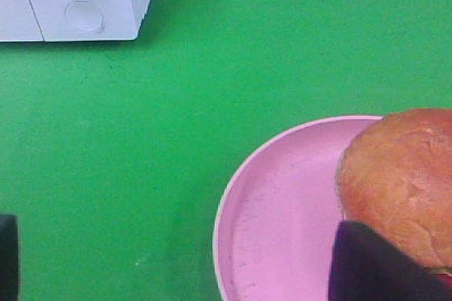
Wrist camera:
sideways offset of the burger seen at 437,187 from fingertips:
Right: 13.7 centimeters.
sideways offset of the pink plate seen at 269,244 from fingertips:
Right: 6.6 centimeters.
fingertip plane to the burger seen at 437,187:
15.8 centimeters.
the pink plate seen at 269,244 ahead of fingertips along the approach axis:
22.5 centimeters.
